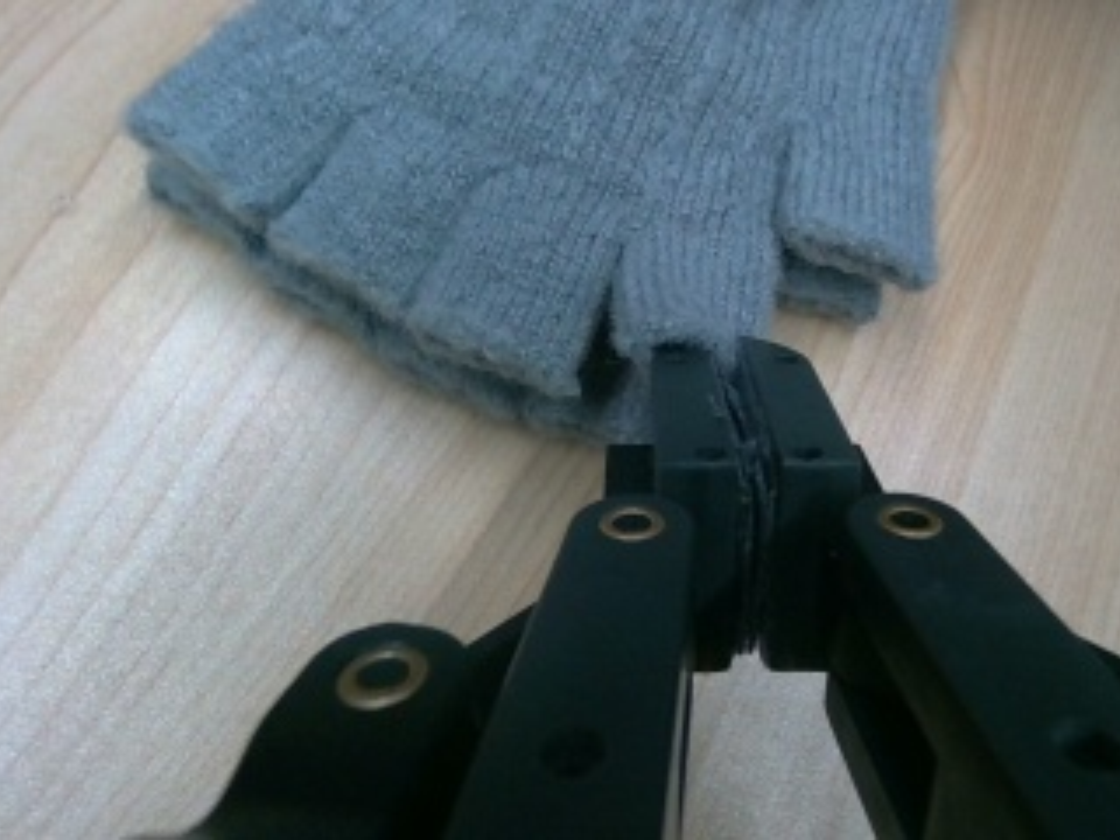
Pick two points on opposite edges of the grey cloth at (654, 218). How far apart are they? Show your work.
Physical span ≈ 12.0 cm
Opposite edges: (194, 218), (932, 218)
Apparent span = 932 − 194 = 738 px
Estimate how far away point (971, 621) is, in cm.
6.1
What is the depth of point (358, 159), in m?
0.110
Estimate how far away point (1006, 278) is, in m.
0.151
